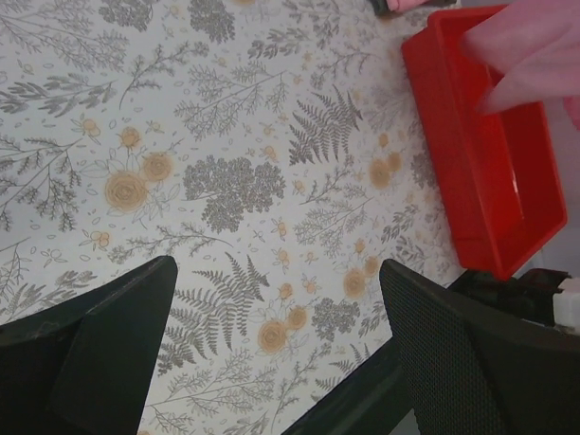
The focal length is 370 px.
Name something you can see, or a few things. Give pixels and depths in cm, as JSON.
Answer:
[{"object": "shirt", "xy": [540, 55], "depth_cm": 46.2}]

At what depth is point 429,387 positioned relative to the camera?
10.0 centimetres

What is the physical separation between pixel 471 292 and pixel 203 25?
0.600 m

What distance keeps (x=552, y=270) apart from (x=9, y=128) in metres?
0.739

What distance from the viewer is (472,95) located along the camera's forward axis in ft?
2.335

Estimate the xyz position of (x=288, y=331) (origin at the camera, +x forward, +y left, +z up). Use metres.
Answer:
(0.463, 0.002, -0.142)

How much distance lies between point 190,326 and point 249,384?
0.104 metres

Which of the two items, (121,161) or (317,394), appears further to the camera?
(317,394)

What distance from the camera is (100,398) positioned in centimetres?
8.8

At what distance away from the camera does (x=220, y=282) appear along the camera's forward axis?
41.6cm

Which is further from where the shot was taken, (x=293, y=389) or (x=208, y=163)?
(x=293, y=389)

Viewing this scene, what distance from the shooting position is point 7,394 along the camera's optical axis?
5.7 cm

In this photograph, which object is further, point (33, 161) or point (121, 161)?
point (121, 161)

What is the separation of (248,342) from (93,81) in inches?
12.74

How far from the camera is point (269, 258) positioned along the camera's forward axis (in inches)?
17.87

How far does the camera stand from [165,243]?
0.384m

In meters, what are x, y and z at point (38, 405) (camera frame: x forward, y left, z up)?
(0.065, 0.046, -0.034)

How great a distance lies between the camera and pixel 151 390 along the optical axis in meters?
0.367
